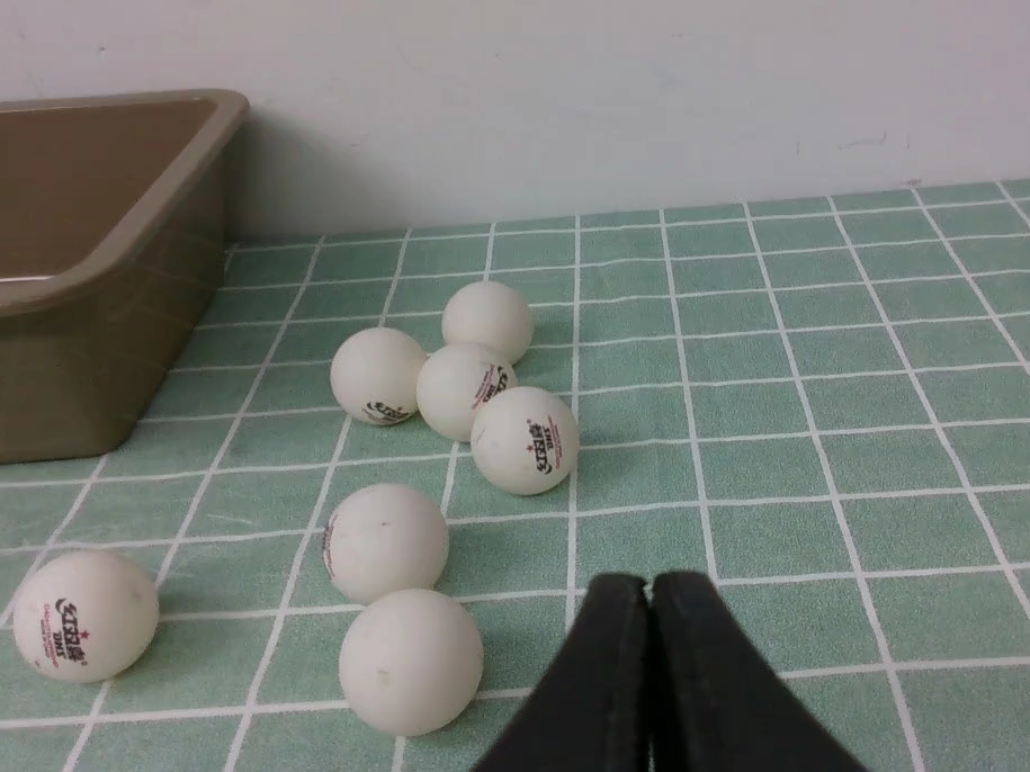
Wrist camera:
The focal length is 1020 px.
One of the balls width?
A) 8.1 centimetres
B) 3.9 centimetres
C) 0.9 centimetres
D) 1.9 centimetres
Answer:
B
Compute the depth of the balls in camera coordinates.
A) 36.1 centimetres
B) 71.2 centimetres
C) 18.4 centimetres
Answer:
A
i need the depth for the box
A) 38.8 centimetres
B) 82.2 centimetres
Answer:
A
